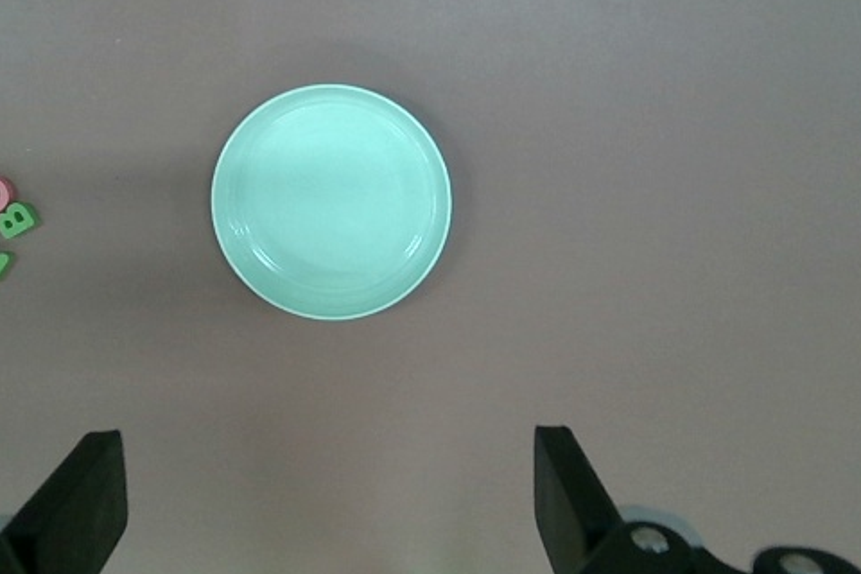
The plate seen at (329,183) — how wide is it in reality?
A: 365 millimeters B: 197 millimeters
B
